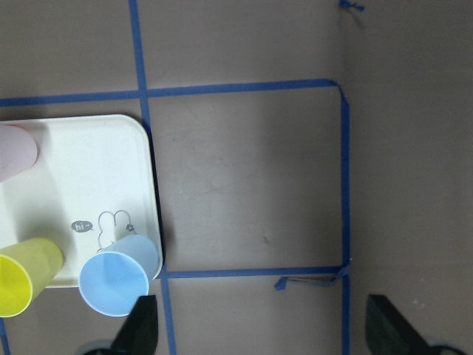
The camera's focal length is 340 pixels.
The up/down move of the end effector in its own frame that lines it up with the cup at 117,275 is 3.4 in down.
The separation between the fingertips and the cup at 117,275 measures 12.1 in.
